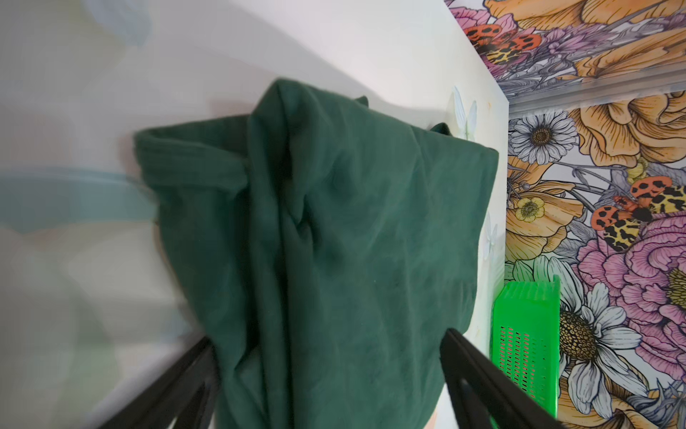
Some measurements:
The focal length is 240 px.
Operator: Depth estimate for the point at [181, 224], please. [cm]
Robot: 7.8
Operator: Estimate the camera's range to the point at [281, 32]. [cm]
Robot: 11.0
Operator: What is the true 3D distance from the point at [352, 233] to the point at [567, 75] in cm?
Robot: 60.0
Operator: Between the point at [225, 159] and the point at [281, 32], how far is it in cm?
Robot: 6.8
